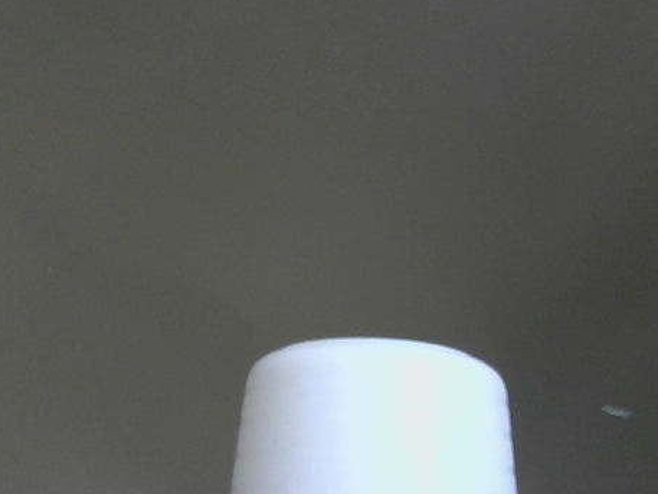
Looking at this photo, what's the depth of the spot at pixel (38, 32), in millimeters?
192 mm from the camera.
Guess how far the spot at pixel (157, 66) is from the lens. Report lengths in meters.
The camera is 0.198 m from the spot at pixel (157, 66).
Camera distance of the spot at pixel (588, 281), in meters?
0.229 m, roughly.
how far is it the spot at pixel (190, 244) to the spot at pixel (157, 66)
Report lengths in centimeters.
Approximately 5.4 cm.
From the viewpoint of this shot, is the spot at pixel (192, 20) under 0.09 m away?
No.
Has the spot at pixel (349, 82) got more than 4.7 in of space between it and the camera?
Yes.
